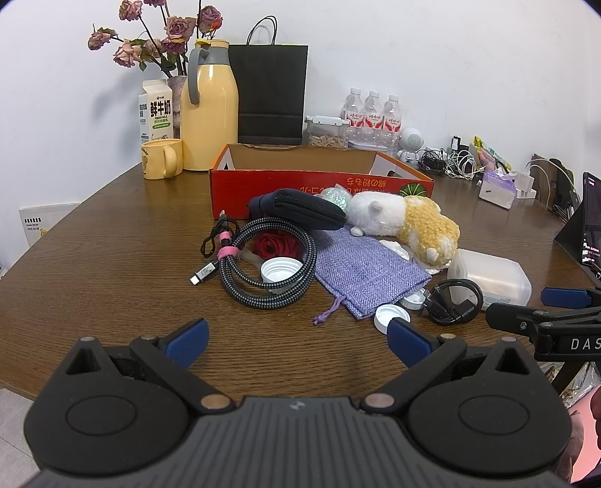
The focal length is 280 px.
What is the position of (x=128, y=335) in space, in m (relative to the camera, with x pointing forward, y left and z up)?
(0.186, 0.135, -0.067)

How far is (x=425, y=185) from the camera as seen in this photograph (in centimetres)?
38.4

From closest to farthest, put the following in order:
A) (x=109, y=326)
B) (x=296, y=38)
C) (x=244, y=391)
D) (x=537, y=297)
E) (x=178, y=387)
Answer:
(x=178, y=387) → (x=244, y=391) → (x=109, y=326) → (x=537, y=297) → (x=296, y=38)

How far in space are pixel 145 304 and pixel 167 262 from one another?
0.067m

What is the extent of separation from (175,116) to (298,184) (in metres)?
0.485

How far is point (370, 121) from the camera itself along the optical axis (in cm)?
76.1

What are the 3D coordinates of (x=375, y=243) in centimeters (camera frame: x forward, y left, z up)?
(30.2, -8.5, 0.8)

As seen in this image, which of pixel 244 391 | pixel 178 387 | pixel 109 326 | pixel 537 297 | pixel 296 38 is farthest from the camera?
pixel 296 38

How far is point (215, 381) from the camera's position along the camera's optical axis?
0.540 feet

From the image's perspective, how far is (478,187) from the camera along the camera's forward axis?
2.368 ft

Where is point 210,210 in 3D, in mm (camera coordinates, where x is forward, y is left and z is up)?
(400, 130, 61)

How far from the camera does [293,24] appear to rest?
24.75 inches

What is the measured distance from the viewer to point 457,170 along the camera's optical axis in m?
0.819

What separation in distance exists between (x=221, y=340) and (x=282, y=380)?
5.7 cm

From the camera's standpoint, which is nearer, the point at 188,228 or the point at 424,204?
the point at 424,204

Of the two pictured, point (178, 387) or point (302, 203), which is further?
point (302, 203)

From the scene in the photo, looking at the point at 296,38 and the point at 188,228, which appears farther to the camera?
the point at 296,38

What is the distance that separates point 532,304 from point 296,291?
0.288m

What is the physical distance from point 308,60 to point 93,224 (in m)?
0.721

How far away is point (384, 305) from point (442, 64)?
3.065 feet

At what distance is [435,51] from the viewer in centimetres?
68.3

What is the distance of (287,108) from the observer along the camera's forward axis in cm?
66.8

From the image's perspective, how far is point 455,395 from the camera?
55mm
